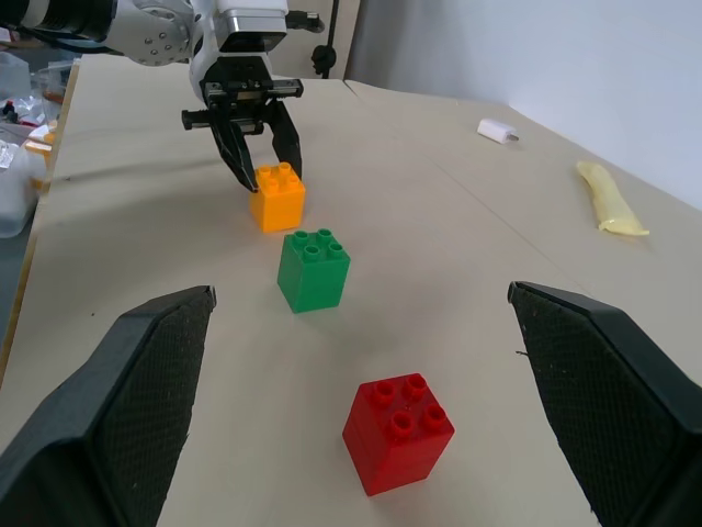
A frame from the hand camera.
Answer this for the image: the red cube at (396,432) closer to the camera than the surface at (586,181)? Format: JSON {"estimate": true}
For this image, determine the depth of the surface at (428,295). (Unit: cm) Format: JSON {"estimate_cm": 31.0}
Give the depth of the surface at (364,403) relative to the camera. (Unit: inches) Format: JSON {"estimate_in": 7.3}
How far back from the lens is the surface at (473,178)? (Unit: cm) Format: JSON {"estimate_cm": 52.6}
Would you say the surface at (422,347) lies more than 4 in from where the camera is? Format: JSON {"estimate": true}
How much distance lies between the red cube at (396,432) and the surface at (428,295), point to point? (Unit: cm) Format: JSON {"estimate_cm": 15.3}
